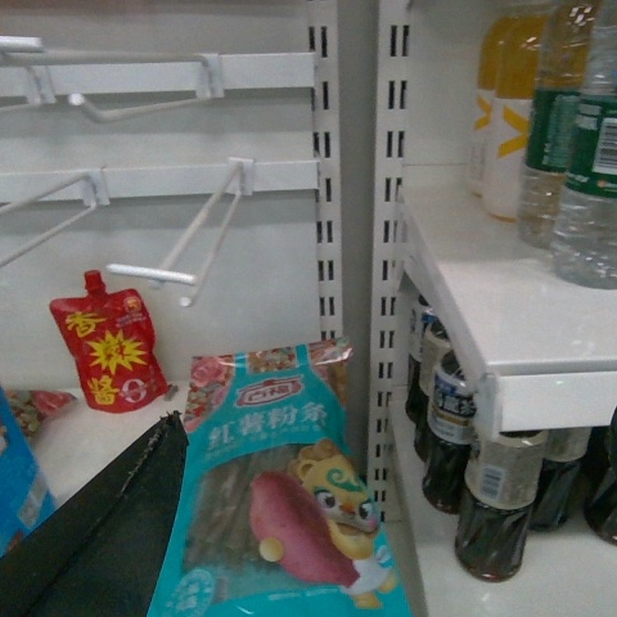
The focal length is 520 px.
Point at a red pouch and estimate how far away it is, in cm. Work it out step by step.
Location: (107, 328)
Opposite edges: (72, 355), (152, 324)
Apparent size = √((152 − 72)² + (355 − 324)²) = 86 px
True size ≈ 9.4 cm
Depth = focal length × true size ÷ apparent size = 520 × 9.4 ÷ 86 = 56.8 cm
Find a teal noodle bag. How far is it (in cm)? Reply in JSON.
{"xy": [278, 534], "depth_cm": 40.5}
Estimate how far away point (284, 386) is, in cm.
58.0
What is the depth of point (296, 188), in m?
0.535
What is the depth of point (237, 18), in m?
0.477
